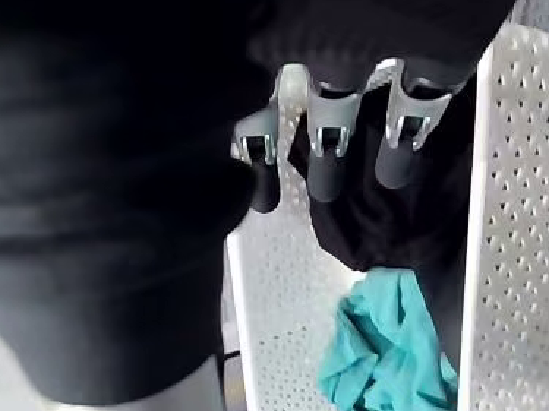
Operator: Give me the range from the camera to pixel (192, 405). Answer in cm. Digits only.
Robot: 6.3
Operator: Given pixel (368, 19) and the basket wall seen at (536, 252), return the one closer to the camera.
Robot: pixel (368, 19)
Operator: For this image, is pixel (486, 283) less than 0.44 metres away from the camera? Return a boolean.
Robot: true
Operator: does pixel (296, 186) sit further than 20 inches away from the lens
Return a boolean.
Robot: false
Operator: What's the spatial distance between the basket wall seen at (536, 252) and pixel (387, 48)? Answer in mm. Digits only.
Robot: 189
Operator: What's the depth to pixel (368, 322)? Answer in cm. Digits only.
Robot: 39.4
